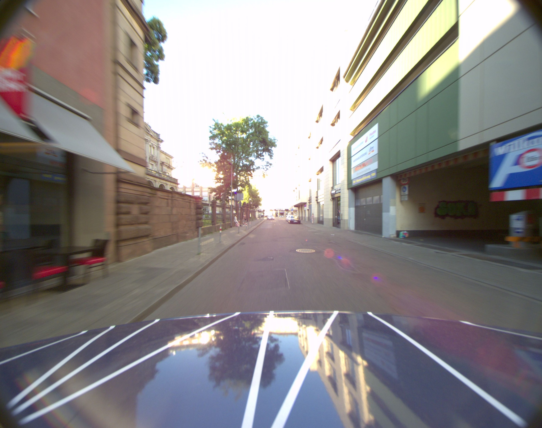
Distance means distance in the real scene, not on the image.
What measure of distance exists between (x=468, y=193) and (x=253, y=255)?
1425cm

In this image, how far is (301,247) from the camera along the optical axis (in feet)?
31.9

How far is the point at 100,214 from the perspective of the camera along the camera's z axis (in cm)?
490

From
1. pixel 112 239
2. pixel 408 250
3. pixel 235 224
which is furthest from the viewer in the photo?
pixel 235 224

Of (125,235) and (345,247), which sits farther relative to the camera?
(345,247)

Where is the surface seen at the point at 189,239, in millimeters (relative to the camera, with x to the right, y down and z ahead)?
(-4494, 1265, 10401)

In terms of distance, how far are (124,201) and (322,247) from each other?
8383 millimetres

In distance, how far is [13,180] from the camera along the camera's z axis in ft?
14.5

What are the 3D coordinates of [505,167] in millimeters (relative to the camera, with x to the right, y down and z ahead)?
(7318, -1529, 5974)

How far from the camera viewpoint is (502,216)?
12.1m

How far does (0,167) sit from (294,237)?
12324 millimetres

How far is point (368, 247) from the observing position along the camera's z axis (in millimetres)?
9941

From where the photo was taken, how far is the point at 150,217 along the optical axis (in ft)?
23.7

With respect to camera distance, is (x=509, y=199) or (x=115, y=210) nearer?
(x=115, y=210)

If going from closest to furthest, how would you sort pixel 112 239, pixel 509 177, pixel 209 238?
pixel 112 239
pixel 509 177
pixel 209 238

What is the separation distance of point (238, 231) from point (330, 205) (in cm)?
1209

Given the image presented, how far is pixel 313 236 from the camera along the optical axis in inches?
560

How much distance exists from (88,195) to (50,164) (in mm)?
1055

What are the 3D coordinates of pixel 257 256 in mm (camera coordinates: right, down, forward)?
(-620, 1665, 7882)

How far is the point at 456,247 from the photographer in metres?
8.97

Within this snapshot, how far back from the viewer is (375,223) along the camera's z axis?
14.4 metres

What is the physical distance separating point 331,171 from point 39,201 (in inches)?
929

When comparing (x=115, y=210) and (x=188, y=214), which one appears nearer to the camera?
(x=115, y=210)
